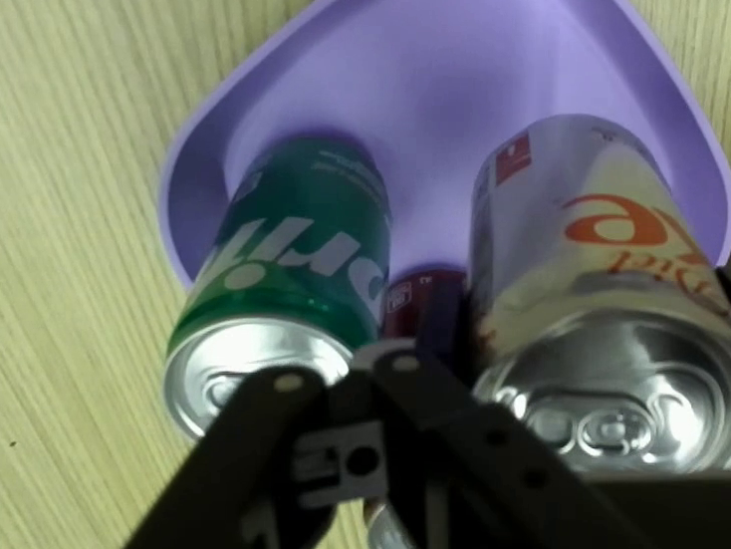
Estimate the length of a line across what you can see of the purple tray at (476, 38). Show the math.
Real span ≈ 16.1 cm
Opposite edges: (195, 114), (690, 92)
Apparent span = sqrt((690 - 195)^2 + (114 - 92)^2) = 495 px
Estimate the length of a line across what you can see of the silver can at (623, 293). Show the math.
Real span ≈ 4.9 cm
Opposite edges: (471, 301), (721, 288)
Apparent span = sqrt((721 - 471)^2 + (301 - 288)^2) = 250 px
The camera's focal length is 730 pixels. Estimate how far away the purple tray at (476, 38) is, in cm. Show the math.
Depth = focal length * real span / apparent span = 730 * 16.1 / 495 = 23.7 cm
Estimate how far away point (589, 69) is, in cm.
26.1
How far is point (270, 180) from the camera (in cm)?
23.2
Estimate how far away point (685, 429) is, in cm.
13.2
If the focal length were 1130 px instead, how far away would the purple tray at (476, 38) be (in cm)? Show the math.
Depth = focal length * real span / apparent span = 1130 * 16.1 / 495 = 36.8 cm
